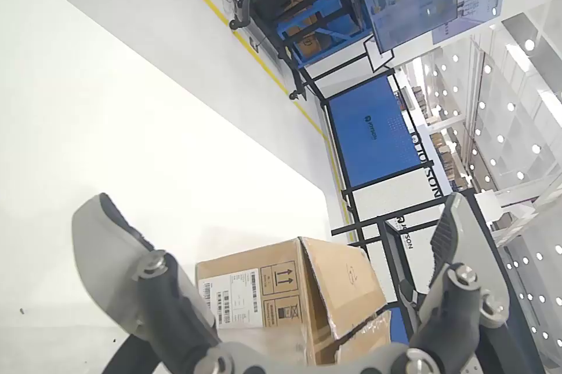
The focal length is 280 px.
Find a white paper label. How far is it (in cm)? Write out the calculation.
Pixel: (231, 295)
Endpoints: (228, 274), (233, 327)
Apparent span = sqrt((233 - 228)^2 + (327 - 274)^2) = 53 px
Real span ≈ 5.6 cm
Depth = focal length * real span / apparent span = 280 * 5.6 / 53 = 29.6 cm
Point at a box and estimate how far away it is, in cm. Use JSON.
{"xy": [323, 287], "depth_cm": 27.9}
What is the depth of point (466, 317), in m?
0.072
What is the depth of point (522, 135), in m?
4.662
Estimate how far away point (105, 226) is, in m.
0.085
